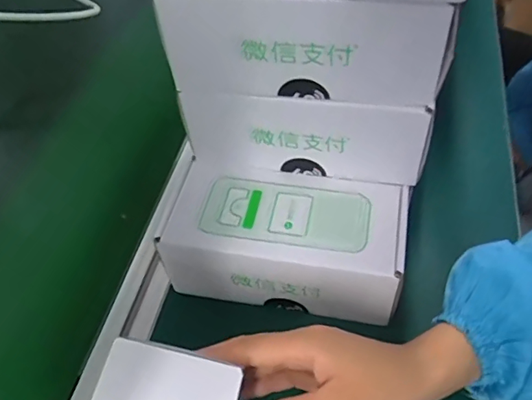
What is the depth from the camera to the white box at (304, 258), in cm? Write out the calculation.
Edges: (155, 239), (402, 271)
True size across the view ~ 20.2 cm
Size in pixels = sqrt((402 - 155)**2 + (271 - 239)**2) = 249 px
Focal length ~ 510 px
Depth = focal length * true size / size in pixels = 510 * 20.2 / 249 = 41.4 cm
